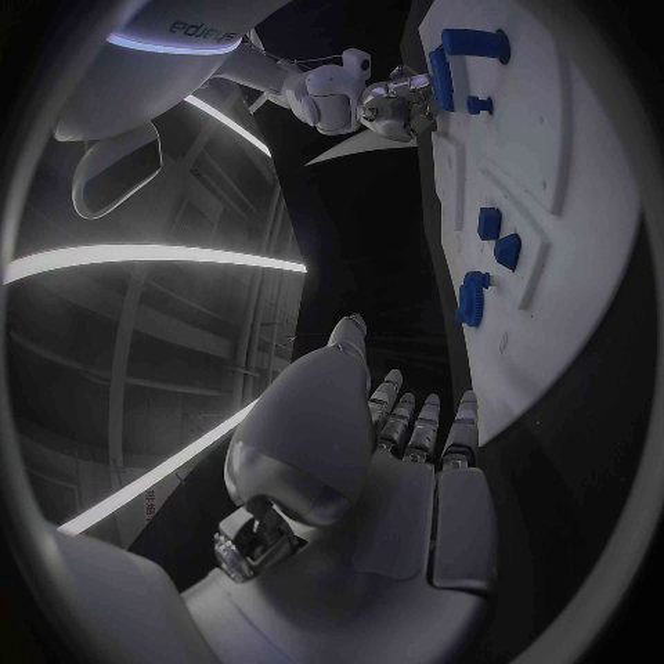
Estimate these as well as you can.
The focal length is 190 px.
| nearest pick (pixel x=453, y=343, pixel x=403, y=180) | pixel x=453, y=343 |
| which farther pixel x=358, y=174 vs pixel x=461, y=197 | pixel x=358, y=174 |
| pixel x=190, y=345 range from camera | 178.4 cm |
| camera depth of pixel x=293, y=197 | 126.7 cm |
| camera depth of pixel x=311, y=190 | 117.6 cm |
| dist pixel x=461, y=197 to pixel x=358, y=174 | 101.9 cm |
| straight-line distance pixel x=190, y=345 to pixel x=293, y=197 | 170.9 cm |
